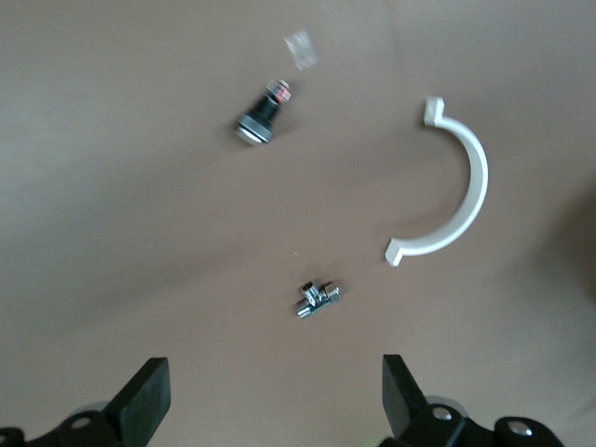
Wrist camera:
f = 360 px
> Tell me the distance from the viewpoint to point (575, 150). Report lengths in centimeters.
Looks like 44 cm.
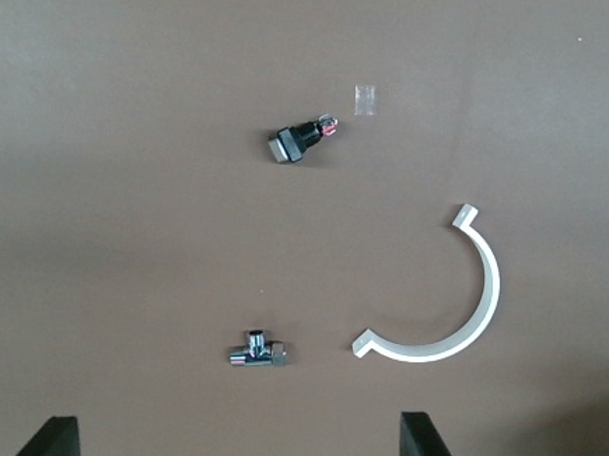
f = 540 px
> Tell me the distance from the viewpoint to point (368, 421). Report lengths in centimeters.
Looks like 61 cm.
